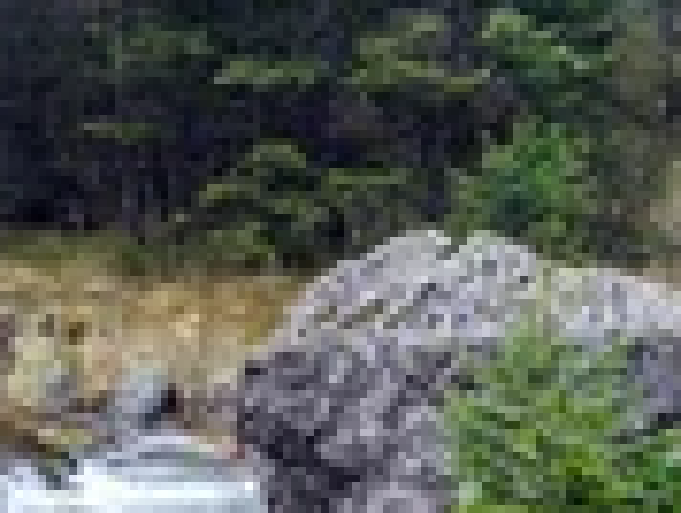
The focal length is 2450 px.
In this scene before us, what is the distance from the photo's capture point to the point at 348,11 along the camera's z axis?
34320 millimetres

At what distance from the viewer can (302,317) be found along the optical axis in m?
17.2

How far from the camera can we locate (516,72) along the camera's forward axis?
3414cm

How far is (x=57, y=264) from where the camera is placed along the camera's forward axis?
118ft

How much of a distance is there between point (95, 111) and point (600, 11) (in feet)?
24.5

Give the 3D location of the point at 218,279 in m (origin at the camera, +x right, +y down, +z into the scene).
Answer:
(-1.53, 0.32, 34.34)

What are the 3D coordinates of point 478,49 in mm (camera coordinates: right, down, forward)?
(1953, -2857, 34426)

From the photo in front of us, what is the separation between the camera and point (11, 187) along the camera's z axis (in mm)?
38076

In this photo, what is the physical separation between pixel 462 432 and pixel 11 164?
24625 mm

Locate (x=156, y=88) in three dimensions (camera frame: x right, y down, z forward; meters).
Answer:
(-2.45, -2.38, 36.40)

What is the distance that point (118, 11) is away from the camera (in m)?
36.0

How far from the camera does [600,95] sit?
36672 millimetres

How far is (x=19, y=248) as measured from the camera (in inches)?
1449

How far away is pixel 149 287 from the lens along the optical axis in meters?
34.2
